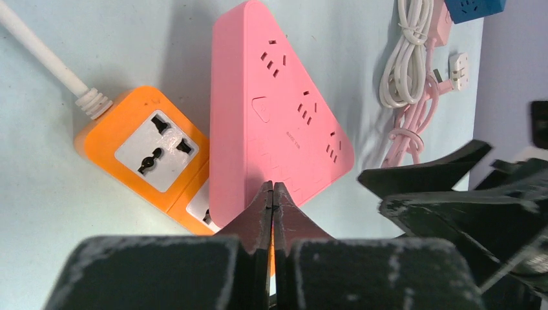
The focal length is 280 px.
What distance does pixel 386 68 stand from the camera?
33.7 centimetres

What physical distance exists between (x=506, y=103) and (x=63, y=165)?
0.788 m

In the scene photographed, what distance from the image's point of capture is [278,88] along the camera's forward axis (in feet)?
0.550

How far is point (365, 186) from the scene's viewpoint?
0.268 m

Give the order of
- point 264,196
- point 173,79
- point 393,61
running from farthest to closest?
point 393,61 → point 173,79 → point 264,196

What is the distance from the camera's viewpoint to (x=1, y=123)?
13.0cm

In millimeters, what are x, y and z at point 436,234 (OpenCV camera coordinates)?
(108, 54, 186)

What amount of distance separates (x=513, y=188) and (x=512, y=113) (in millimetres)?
572

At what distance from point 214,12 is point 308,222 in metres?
0.170

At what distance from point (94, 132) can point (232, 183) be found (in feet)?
0.228

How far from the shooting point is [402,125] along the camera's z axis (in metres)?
0.338

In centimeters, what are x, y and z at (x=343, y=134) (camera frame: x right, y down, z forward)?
(5.6, -1.7, 23.0)

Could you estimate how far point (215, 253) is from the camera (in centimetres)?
3.3

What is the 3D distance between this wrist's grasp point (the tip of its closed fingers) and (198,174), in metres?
0.048

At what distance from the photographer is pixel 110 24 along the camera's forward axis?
6.10 inches

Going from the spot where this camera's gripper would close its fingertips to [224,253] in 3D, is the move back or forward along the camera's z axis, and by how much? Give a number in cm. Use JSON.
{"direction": "back", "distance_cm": 11.6}

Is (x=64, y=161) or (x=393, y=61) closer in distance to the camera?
(x=64, y=161)

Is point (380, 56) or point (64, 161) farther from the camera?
point (380, 56)

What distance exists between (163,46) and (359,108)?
225mm

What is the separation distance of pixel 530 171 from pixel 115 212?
27.9cm

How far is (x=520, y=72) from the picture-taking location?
59.2 centimetres

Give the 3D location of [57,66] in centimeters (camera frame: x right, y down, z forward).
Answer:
(-10.9, -4.4, 13.7)

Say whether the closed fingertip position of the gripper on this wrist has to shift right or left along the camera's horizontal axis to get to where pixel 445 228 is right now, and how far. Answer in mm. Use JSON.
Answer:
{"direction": "right", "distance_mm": 115}

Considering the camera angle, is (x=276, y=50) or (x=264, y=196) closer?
(x=264, y=196)

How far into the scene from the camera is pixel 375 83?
34.1 centimetres

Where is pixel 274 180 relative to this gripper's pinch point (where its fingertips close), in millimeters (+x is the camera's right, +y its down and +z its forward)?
(1, -5, 9)

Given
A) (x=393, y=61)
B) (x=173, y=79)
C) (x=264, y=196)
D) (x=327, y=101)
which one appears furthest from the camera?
(x=393, y=61)
